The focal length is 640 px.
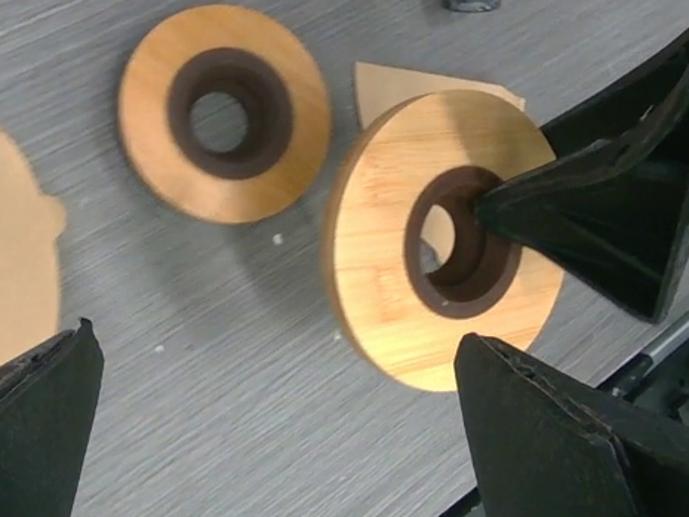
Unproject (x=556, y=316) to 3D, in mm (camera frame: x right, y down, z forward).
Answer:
(133, 37, 416)

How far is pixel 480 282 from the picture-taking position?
27.0 cm

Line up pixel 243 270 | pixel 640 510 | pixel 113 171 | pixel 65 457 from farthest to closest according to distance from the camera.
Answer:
pixel 243 270, pixel 113 171, pixel 65 457, pixel 640 510

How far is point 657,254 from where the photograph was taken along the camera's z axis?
0.705 ft

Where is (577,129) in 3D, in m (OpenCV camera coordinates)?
(0.093, -0.052, 0.266)

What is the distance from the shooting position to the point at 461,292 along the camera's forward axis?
26.6cm

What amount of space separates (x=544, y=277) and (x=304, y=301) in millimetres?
121

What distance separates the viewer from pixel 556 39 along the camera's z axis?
16.20 inches

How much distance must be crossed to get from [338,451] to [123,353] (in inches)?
5.08

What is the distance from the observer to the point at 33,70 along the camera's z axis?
0.276m

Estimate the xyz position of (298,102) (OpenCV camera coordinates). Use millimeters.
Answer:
(-23, -74, 308)

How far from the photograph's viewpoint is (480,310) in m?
0.265

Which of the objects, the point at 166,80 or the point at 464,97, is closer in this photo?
the point at 464,97

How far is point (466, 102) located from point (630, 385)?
0.280 meters

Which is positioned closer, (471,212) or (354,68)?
(471,212)

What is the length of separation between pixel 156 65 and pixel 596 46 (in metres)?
0.291

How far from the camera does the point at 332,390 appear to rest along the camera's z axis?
1.136 feet

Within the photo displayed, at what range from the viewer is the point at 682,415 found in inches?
17.82

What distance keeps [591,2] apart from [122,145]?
313mm

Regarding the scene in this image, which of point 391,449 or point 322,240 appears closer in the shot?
point 322,240

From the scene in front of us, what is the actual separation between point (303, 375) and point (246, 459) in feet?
0.171

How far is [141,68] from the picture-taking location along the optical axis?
0.275 metres

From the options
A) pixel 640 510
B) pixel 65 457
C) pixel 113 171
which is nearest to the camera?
pixel 640 510
